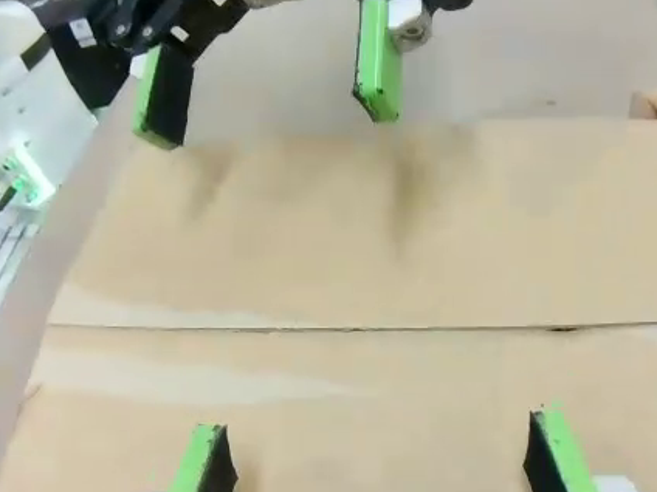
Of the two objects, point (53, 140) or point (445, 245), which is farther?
point (53, 140)

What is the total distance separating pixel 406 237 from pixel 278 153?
0.089 metres

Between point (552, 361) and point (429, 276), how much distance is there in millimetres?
57

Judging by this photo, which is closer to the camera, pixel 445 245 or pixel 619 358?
pixel 619 358

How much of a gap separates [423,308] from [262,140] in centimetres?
13.6

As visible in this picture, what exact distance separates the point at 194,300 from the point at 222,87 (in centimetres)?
34.7

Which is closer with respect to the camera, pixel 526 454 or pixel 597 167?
pixel 526 454

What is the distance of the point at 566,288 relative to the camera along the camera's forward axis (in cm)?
19.6

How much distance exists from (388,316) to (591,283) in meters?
0.078

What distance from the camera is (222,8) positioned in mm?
228

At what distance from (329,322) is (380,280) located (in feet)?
0.086

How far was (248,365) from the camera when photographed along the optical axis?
0.657 feet

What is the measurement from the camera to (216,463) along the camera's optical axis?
140 mm

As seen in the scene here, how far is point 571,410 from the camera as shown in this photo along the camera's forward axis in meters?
0.166

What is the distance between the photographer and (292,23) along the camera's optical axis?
1.922 feet

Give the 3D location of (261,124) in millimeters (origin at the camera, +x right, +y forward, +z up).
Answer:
(-58, 468, 104)

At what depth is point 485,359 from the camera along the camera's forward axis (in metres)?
0.185

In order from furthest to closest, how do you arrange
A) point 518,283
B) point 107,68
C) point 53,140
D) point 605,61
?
point 107,68 → point 53,140 → point 605,61 → point 518,283

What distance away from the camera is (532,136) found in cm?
25.3

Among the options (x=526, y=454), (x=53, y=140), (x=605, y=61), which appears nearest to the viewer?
(x=526, y=454)

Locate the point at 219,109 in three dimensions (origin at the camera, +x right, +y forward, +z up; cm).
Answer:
(-10.0, 49.7, 12.5)

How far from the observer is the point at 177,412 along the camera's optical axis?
192mm

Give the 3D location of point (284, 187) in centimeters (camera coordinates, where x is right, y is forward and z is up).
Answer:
(-2.1, 26.0, 2.7)
